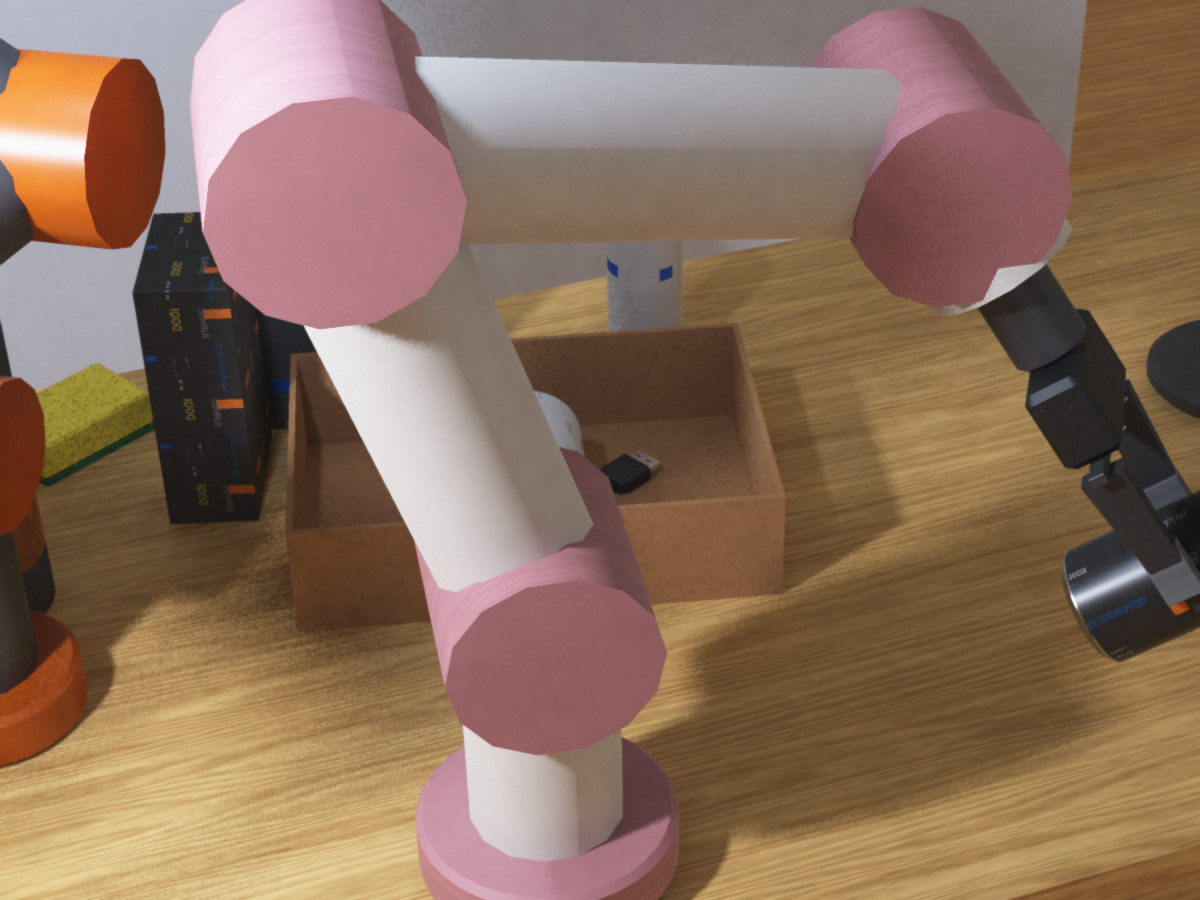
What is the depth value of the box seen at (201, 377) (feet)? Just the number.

4.7

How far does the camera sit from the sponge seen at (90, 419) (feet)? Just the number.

5.1

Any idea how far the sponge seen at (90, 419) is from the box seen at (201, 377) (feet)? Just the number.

0.5

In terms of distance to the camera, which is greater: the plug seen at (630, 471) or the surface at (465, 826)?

plug seen at (630, 471)

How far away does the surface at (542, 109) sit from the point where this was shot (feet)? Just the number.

3.2

